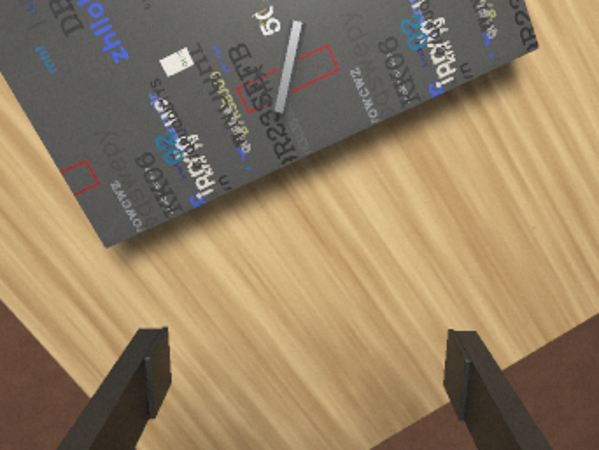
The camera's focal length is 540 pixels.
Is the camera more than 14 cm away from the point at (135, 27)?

Yes

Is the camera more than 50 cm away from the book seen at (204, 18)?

No

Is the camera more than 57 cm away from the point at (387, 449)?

Yes

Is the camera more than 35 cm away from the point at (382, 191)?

No

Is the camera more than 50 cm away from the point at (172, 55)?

No

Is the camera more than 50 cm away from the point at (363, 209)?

No

